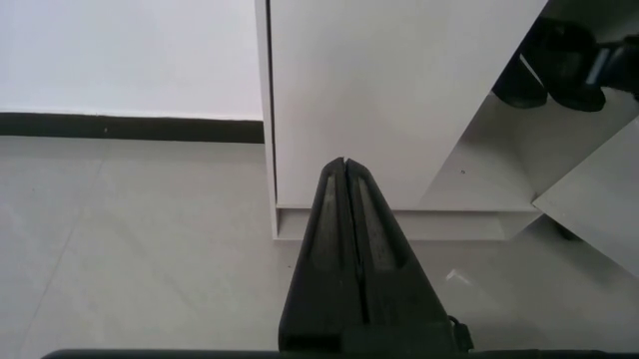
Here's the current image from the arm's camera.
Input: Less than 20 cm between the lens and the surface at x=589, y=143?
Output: no
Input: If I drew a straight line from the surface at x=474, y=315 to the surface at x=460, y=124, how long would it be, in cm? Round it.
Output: My estimate is 33 cm.
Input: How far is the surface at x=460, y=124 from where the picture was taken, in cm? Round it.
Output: 32 cm or so.
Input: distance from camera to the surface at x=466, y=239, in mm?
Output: 548 mm from the camera.
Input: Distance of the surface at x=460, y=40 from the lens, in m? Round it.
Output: Looks like 0.25 m.
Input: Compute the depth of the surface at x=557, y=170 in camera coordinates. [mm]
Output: It's about 423 mm away.
